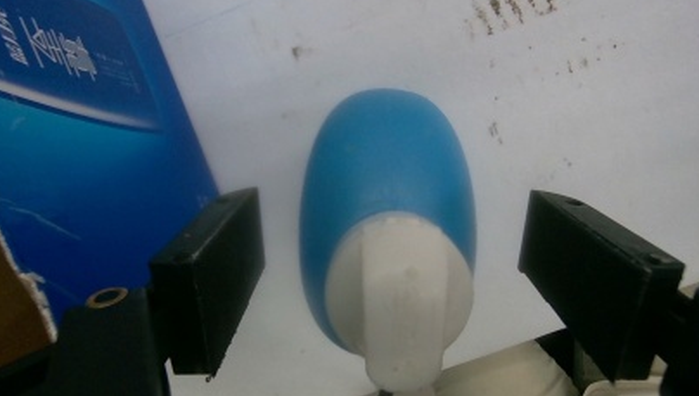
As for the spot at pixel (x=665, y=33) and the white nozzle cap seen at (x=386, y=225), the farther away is the spot at pixel (x=665, y=33).
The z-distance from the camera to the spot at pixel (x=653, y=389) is 42.1 cm.
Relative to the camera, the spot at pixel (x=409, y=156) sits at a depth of 9.9 cm.
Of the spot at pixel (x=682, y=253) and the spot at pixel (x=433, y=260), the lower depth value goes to the spot at pixel (x=433, y=260).
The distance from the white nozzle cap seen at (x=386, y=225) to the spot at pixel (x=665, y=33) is 28.7 cm.
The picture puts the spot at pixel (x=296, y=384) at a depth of 29.2 cm.
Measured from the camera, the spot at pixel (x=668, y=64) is 25.1 cm away.
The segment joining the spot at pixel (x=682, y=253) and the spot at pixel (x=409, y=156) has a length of 29.4 cm.
